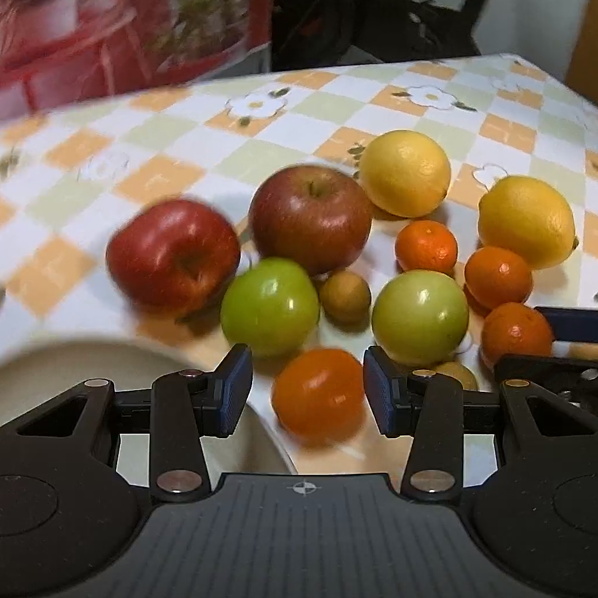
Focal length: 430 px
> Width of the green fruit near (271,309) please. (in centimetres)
roughly 4.7cm
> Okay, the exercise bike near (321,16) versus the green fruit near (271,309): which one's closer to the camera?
It looks like the green fruit is nearer.
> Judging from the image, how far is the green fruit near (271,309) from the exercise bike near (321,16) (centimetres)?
Just about 127.7cm.
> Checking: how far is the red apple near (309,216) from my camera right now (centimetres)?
Its depth is about 21.4cm.
